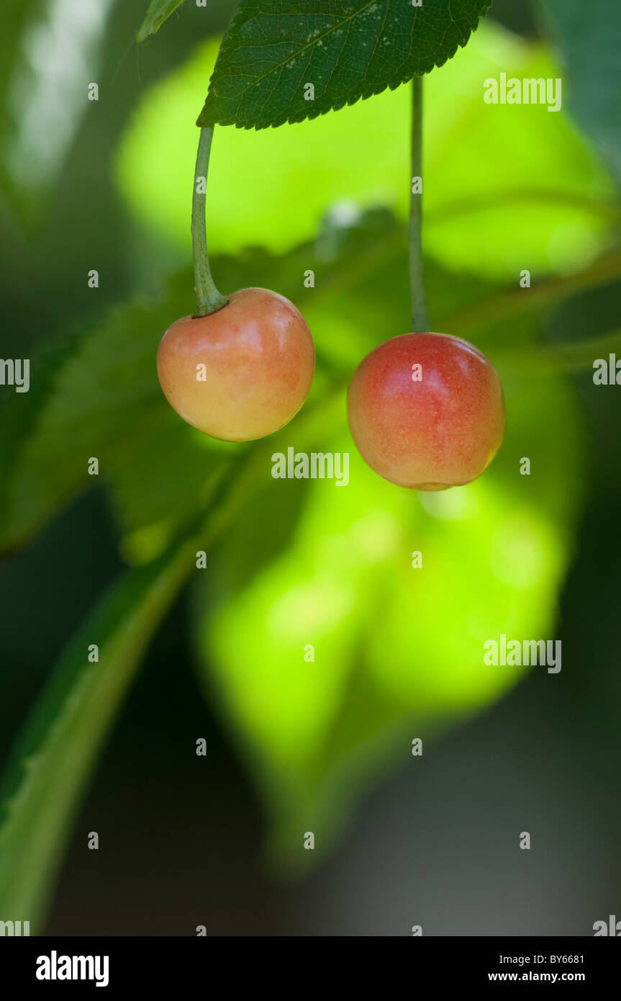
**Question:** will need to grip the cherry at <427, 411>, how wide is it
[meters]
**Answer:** approximately 0.020 meters

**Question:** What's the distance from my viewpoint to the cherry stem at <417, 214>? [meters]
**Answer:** approximately 0.205 meters

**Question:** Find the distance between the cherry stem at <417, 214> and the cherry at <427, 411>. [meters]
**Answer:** approximately 0.026 meters

